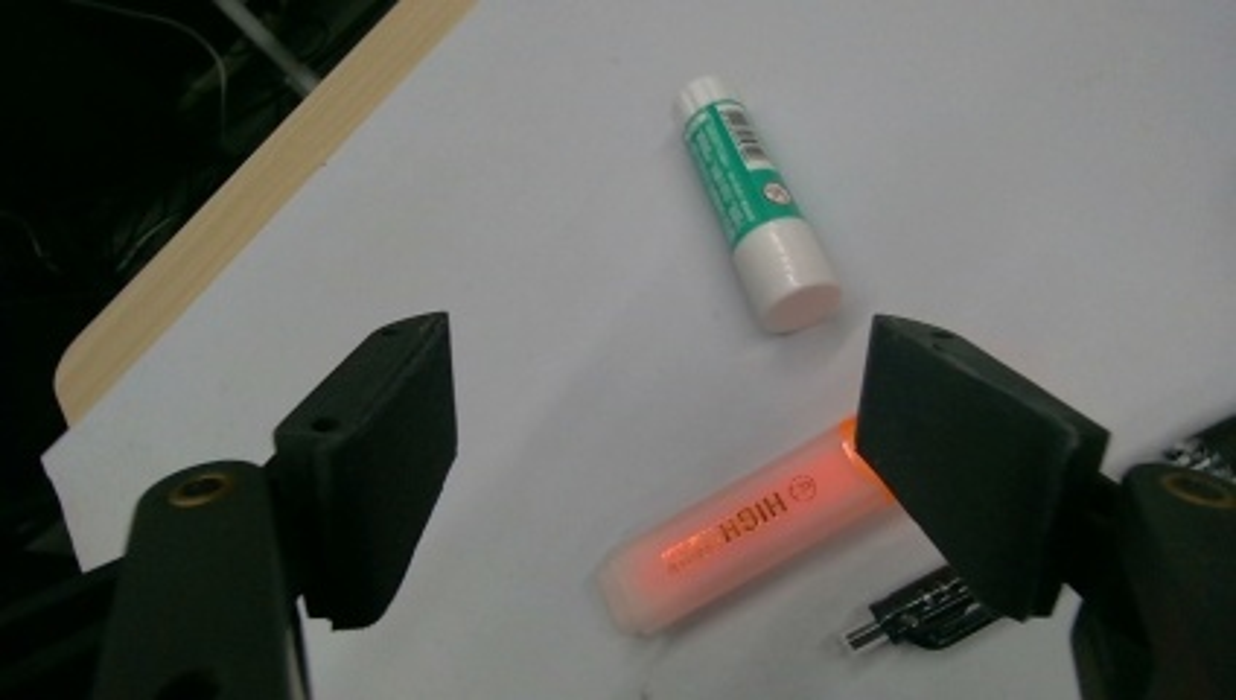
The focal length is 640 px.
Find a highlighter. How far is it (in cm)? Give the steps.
Pixel: (782, 508)
Endpoints: (717, 490), (762, 572)
Size in pixels = √((762 - 717)² + (572 - 490)²) = 94 px
True size ≈ 2.5 cm
Distance = focal length × true size / size in pixels = 640 × 2.5 / 94 = 17.0 cm
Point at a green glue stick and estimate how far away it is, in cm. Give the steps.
Pixel: (782, 266)
Endpoints: (722, 218), (784, 187)
Size in pixels = √((784 - 722)² + (218 - 187)²) = 69 px
True size ≈ 2.2 cm
Distance = focal length × true size / size in pixels = 640 × 2.2 / 69 = 20.4 cm
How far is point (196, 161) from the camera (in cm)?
131.9
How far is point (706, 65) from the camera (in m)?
0.261
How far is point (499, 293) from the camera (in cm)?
25.0
